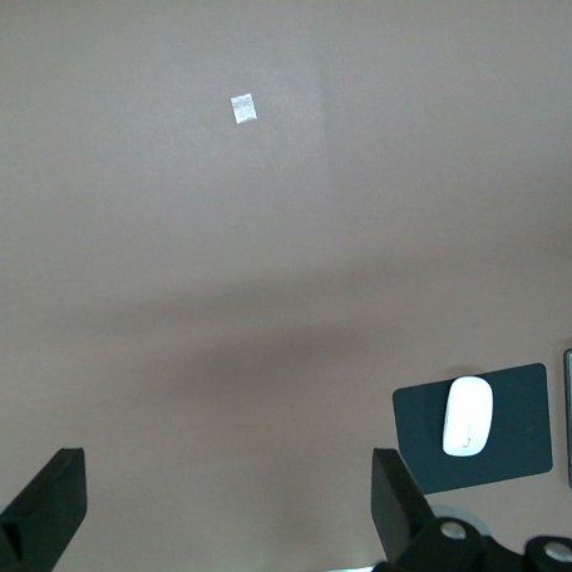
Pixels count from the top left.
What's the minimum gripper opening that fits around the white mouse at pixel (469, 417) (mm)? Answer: 62 mm.
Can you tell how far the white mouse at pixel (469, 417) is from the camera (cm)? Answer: 63.2 cm.
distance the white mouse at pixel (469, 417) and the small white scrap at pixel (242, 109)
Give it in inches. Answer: 19.1 in.
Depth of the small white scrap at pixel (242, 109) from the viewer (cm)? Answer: 56.8 cm.
